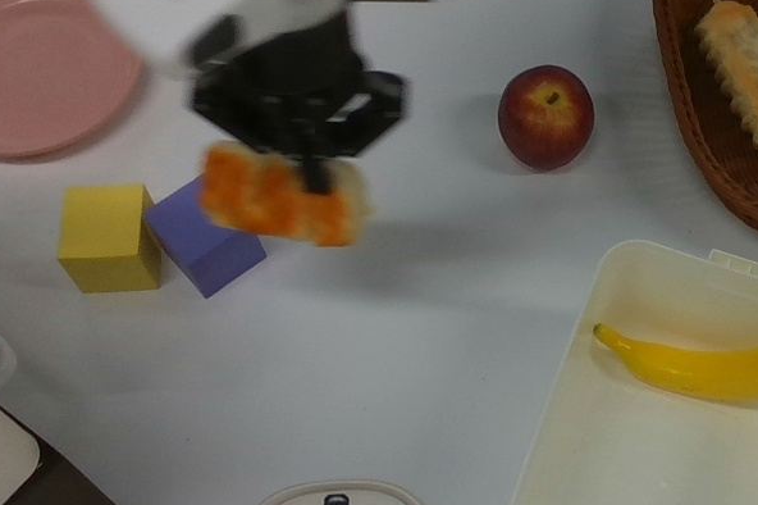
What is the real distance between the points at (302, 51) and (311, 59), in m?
0.009
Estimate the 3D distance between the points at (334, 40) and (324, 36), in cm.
1.2
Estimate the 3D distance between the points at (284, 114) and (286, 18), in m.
0.117
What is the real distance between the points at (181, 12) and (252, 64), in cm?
7.1
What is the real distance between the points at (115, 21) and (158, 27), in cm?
2.3
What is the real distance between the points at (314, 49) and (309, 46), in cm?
0.4
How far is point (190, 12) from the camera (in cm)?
53.0
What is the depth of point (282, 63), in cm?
59.6
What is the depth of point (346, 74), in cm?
64.1
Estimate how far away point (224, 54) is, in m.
0.603
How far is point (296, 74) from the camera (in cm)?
60.5
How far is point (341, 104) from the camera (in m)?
0.662
